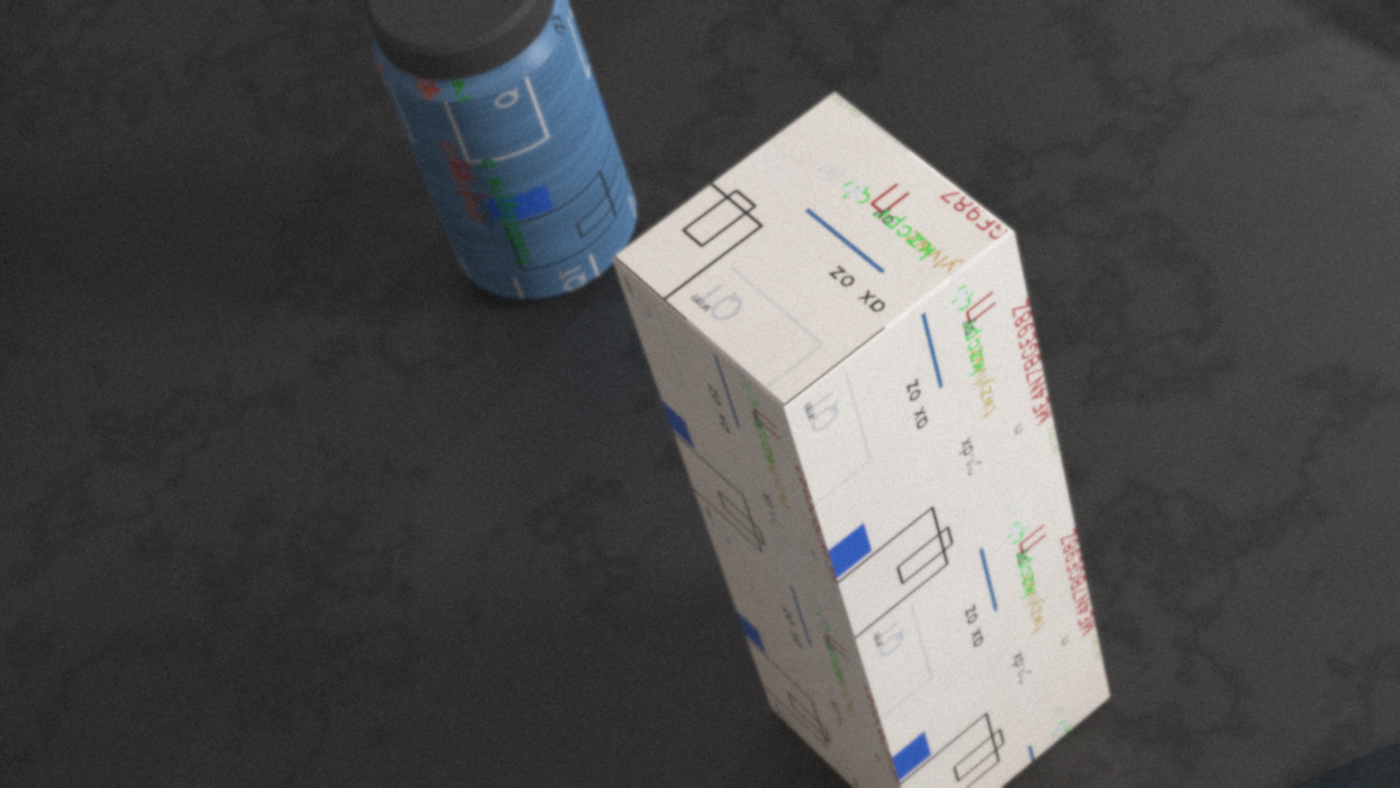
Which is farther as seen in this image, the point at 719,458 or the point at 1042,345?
the point at 1042,345

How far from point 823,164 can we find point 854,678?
5.61 inches

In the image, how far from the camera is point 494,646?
1.004 m

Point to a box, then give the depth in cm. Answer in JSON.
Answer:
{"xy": [873, 454], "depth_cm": 80.4}

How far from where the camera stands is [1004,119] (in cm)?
109.0

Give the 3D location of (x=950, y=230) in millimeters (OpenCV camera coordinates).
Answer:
(59, -39, 792)

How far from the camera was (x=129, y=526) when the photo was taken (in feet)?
3.483

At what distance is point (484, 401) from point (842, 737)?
20.0cm

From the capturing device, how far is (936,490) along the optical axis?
0.831 meters

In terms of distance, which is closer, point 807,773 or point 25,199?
point 807,773

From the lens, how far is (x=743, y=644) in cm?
98.6

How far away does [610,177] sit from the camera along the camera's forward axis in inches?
41.79

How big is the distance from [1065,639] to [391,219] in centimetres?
31.4

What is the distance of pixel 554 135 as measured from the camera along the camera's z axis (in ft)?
3.367

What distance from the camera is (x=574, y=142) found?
1.035 meters

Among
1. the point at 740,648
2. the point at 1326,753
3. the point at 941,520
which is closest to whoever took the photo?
the point at 941,520

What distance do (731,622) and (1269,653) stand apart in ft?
0.518

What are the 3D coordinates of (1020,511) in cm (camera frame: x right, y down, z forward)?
(8.2, 3.0, 86.2)
